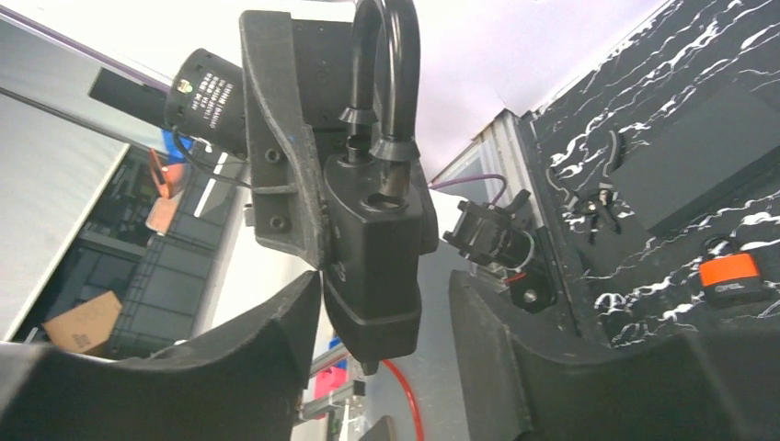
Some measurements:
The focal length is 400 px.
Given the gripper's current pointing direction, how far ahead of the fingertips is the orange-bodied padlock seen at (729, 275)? About 4.7in.
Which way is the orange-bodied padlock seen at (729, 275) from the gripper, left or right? Right.
